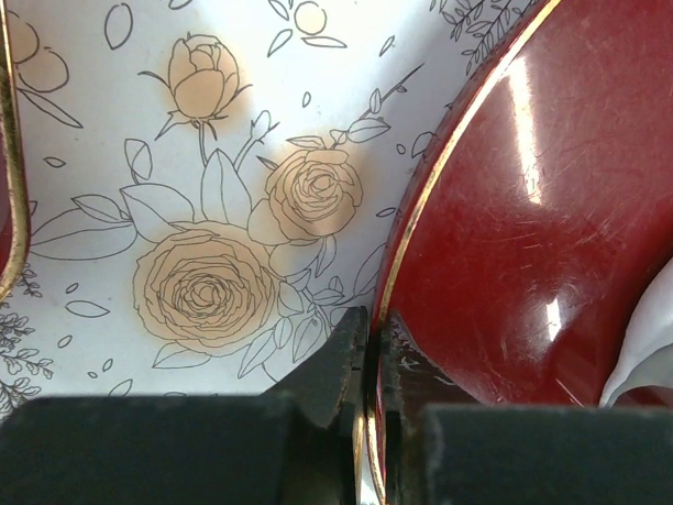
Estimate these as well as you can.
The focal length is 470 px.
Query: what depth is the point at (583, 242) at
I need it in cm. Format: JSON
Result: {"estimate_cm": 15.5}
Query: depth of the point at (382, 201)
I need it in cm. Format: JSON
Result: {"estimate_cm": 13.8}
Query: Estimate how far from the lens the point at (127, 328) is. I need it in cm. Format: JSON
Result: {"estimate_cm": 13.6}
